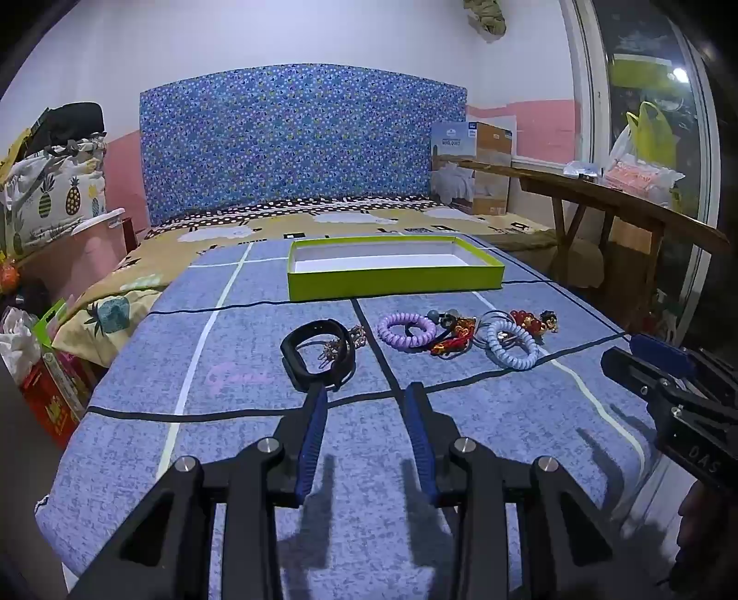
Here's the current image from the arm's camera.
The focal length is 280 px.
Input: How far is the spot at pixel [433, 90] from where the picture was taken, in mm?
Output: 1312 mm.
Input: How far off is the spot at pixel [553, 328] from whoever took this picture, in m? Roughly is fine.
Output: 0.27 m.
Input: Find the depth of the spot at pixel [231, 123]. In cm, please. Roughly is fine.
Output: 110 cm.
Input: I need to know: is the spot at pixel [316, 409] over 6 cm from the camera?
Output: Yes.
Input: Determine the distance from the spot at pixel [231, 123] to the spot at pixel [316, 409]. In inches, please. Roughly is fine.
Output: 63 in.
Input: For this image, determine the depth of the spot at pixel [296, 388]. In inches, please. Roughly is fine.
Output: 8 in.
